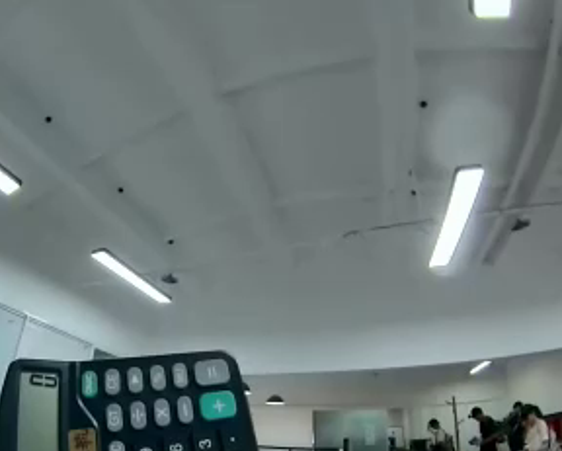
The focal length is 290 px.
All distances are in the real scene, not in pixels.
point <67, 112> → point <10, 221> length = 1.52 meters
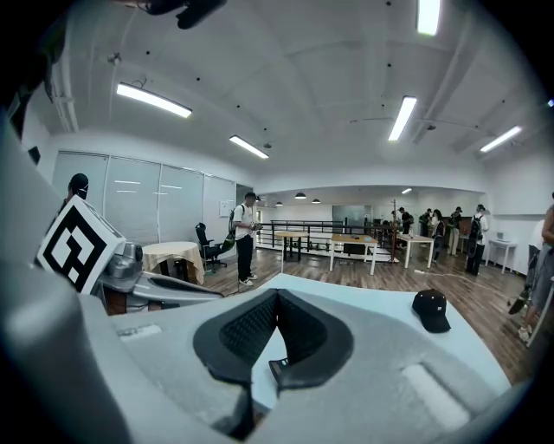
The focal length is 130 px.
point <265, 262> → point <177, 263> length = 2.11 meters
